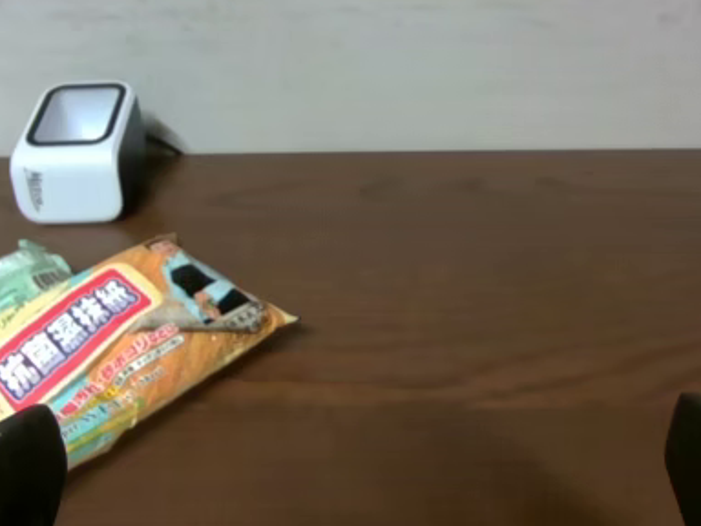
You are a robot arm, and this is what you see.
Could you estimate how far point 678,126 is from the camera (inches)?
About 23.1 inches from the camera.
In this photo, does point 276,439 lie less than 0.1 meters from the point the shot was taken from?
No
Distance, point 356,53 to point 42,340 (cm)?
I'd say 38.3 centimeters.
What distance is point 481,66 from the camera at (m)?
I'd estimate 0.559 meters.
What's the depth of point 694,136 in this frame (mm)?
Depth: 590 millimeters.
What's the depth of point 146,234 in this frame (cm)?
Depth: 47.9 centimeters.
